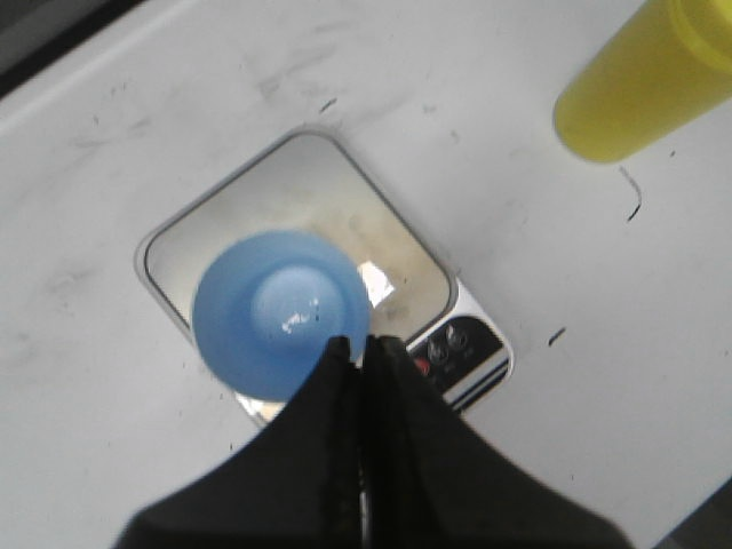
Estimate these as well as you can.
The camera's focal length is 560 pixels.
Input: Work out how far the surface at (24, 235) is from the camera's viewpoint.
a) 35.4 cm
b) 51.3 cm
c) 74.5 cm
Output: a)
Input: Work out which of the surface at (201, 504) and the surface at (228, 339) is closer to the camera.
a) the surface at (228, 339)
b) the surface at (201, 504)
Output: b)
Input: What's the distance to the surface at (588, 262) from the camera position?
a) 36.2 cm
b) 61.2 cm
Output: a)
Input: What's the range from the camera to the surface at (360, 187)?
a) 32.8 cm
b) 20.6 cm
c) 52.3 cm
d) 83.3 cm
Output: a)
